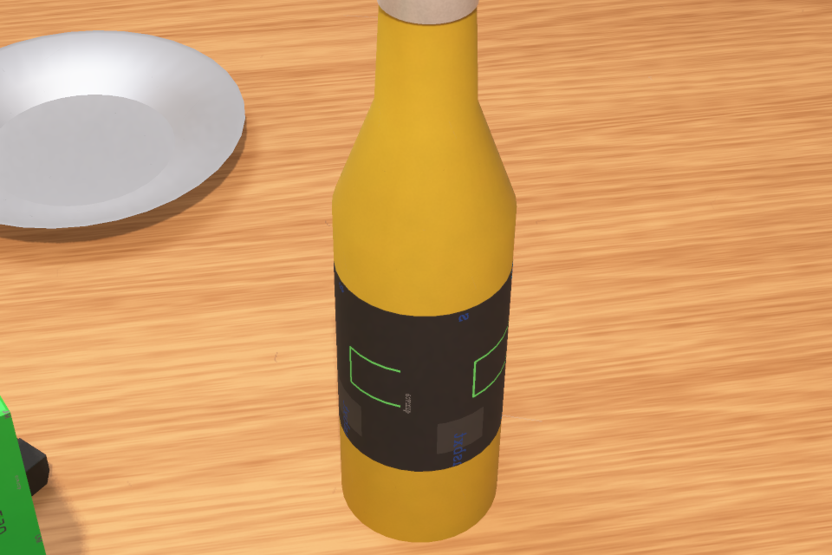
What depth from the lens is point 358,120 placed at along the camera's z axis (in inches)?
29.45

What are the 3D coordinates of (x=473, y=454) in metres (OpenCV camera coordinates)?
(0.021, 0.063, 0.526)

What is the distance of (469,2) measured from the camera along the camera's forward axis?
16.51 inches

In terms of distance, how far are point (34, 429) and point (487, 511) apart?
18.4 centimetres

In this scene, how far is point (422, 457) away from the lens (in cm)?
51.7

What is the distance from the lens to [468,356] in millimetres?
490

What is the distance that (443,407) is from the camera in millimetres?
501

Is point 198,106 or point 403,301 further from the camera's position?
point 198,106

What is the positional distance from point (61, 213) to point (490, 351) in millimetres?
262

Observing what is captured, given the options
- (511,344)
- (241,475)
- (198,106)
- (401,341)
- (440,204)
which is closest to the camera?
(440,204)

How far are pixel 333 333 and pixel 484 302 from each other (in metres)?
0.17

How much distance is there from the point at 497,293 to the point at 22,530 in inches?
6.56

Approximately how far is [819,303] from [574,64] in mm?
208

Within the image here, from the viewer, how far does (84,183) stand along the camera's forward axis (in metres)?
0.70

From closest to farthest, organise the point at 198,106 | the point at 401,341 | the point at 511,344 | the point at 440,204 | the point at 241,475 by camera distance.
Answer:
the point at 440,204 → the point at 401,341 → the point at 241,475 → the point at 511,344 → the point at 198,106

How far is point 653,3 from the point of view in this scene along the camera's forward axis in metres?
0.84

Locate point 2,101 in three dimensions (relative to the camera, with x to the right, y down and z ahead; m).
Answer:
(-0.208, -0.088, 0.742)

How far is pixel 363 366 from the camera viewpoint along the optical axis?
0.50 metres

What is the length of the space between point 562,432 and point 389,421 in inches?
4.25

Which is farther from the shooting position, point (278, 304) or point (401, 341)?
point (278, 304)

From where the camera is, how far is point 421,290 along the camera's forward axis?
0.47 m

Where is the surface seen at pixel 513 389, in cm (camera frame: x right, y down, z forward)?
(4.0, 4.6, 60.8)

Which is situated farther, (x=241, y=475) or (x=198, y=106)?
(x=198, y=106)
